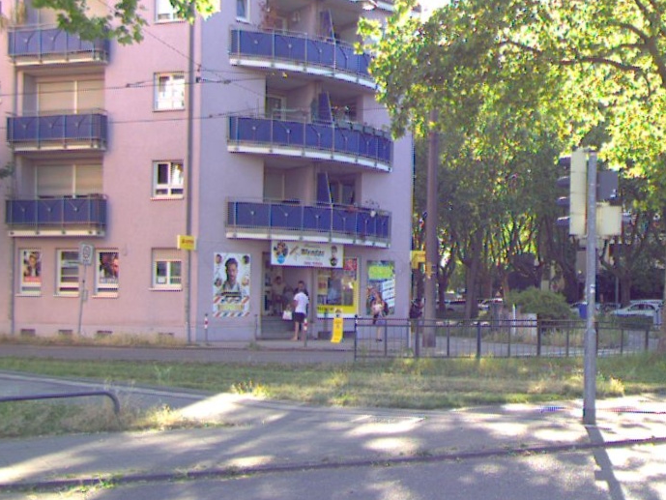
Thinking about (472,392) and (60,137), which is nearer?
(472,392)

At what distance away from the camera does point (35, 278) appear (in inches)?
1326

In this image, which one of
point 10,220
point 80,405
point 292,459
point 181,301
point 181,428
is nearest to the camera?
point 292,459

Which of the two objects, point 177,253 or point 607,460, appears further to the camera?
point 177,253

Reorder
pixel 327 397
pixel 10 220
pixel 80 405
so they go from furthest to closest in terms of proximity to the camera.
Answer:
pixel 10 220 > pixel 327 397 > pixel 80 405

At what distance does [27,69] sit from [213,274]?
9.85 metres

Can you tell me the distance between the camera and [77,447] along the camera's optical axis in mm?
9915

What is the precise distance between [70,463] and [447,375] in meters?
9.37

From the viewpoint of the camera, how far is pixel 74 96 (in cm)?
3406

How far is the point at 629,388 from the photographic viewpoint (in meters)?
15.6

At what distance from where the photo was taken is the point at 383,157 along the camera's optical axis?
3589 centimetres

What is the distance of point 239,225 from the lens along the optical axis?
32.1m

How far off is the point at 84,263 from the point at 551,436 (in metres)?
25.1

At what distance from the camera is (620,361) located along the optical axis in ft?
64.7

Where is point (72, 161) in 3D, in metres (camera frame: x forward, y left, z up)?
(33.98, 8.76, 2.85)

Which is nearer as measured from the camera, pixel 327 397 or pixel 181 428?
pixel 181 428

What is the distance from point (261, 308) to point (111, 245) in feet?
18.2

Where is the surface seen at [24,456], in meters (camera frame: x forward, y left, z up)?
(9.29, 2.87, -1.88)

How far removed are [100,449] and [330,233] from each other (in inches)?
939

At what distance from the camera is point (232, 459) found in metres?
8.91

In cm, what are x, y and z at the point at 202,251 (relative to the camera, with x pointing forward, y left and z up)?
(3161, 416, -9)

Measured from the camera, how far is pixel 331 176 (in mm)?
36736

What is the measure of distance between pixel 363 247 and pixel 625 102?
14.5m
